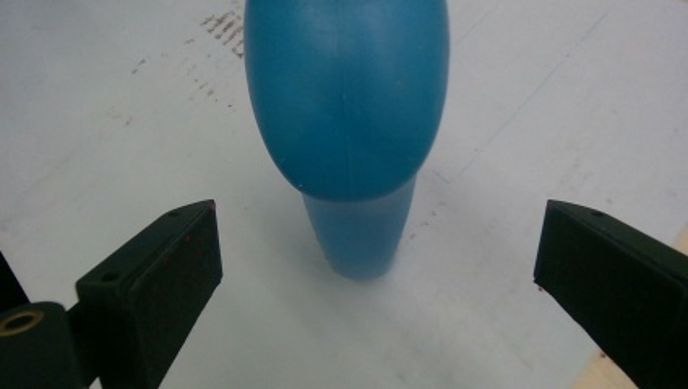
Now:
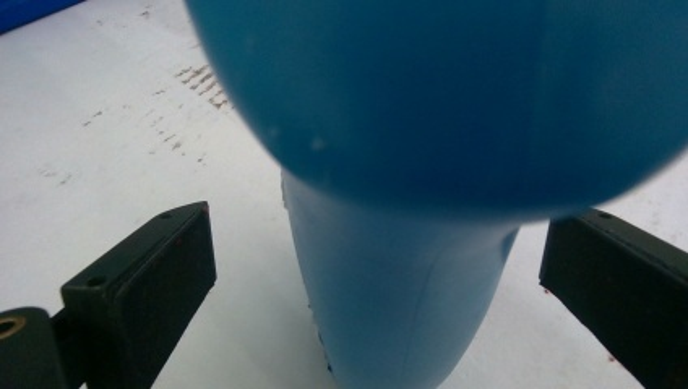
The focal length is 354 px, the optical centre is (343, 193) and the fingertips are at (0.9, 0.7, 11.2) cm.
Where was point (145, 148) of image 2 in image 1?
[185, 94]
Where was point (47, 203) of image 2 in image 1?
[120, 139]
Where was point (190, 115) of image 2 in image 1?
[218, 64]
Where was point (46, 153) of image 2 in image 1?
[109, 97]
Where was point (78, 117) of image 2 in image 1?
[127, 65]
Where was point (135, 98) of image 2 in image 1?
[170, 46]
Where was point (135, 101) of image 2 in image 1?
[171, 49]
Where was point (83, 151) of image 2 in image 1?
[137, 96]
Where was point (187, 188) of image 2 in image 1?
[222, 130]
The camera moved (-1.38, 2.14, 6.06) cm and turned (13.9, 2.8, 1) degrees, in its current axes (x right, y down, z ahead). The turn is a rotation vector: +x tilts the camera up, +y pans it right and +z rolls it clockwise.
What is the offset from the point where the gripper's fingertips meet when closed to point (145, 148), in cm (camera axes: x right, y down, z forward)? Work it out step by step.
In image 1: (185, 94)
Lens distortion: small
Corrected for the turn = (185, 94) rotated by (-13.9, -2.8, -1) degrees = (169, 184)
Disparity in y = 184 - 148 = 36 px
Pixels from centre = 184 - 193 = -9 px
Depth = (focal length * move down - pixels from centre * move ahead) / disparity = (354 * 2.14 - (-9) * 6.06) / 36 = (757.56 - (-54.54)) / 36 = 812.1 / 36 = 22.6 cm
Right of the camera ≈ -12.8 cm
Down from the camera ≈ -2.9 cm
From the fingertips = (right, down, depth) - fingertips = (-12.8, -2.9, 22.6) - (0.9, 0.7, 11.2) = (-13.7, -3.6, 11.4) cm
If I closed now, would that point be between the fingertips? no
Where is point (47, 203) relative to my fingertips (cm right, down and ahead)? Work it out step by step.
In image 1: (120, 139)
Lens distortion: small
Corrected for the turn = (120, 139) rotated by (-13.9, -2.8, -1) degrees = (96, 229)
Disparity in x = 96 - 47 = 49 px
Pixels from centre = 96 - 343 = -247 px
Depth = (focal length * move right - pixels from centre * move ahead) / disparity = (354 * (-1.38) - (-247) * 6.06) / 49 = (-488.52 - (-1496.82)) / 49 = 1008.3 / 49 = 20.6 cm
Right of the camera ≈ -17.4 cm
Down from the camera ≈ 0.6 cm
From the fingertips = (right, down, depth) - fingertips = (-17.4, 0.6, 20.6) - (0.9, 0.7, 11.2) = (-18.3, -0.1, 9.4) cm
If I closed now, would that point be between the fingertips? no
